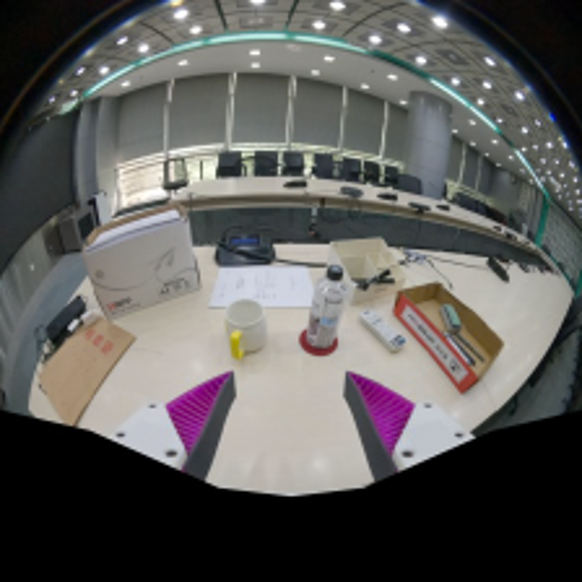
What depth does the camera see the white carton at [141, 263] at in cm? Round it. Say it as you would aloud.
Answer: Forty-eight centimetres
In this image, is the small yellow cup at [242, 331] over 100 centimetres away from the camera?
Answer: No
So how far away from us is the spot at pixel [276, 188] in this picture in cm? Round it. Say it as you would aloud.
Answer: One hundred ninety-two centimetres
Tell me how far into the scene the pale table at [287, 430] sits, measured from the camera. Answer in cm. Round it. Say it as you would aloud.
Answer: Thirty-four centimetres
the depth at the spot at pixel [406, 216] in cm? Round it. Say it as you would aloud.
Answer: One hundred ninety-four centimetres
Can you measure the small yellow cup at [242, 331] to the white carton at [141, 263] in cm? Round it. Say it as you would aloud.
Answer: Thirty-two centimetres
